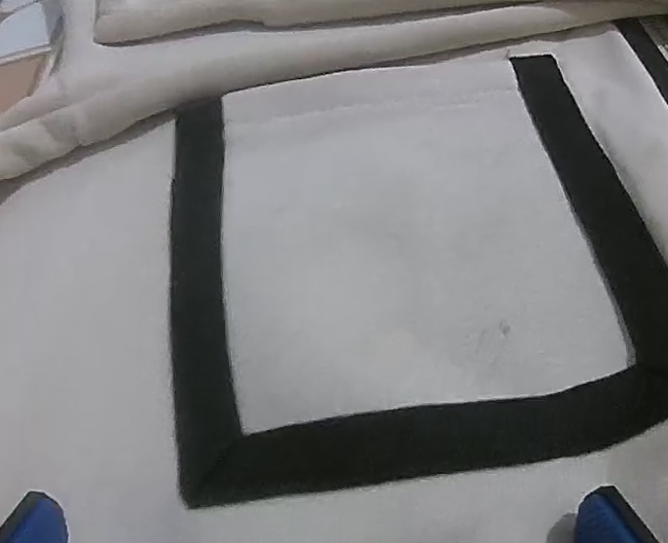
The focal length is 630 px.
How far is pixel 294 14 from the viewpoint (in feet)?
0.681

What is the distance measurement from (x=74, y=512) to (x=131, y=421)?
0.080ft

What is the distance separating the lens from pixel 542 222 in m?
0.155

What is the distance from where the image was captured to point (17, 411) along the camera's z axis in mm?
136

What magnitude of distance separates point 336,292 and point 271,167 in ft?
0.154

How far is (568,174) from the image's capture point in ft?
0.535

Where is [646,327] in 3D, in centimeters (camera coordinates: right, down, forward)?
(7.1, 1.2, 13.0)

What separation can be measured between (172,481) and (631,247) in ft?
0.393

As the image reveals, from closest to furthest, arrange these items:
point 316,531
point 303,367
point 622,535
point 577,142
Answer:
point 622,535 < point 316,531 < point 303,367 < point 577,142

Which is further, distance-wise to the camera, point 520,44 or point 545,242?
point 520,44

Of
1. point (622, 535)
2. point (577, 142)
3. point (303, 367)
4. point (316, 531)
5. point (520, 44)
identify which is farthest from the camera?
point (520, 44)

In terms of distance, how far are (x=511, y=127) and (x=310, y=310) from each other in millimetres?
82

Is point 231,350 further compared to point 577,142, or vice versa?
point 577,142

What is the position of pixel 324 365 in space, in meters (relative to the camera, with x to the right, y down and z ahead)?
(-0.002, 0.020, 0.137)

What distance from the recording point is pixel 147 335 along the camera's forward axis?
14.6cm

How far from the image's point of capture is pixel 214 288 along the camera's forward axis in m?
0.152

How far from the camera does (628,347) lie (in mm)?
131

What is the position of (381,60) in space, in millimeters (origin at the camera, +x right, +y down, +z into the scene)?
(16, -69, 199)

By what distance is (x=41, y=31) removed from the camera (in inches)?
9.74

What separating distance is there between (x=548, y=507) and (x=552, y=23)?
16.4cm

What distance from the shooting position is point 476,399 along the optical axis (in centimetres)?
12.8

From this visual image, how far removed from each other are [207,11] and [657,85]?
0.156 metres

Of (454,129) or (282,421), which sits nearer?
(282,421)
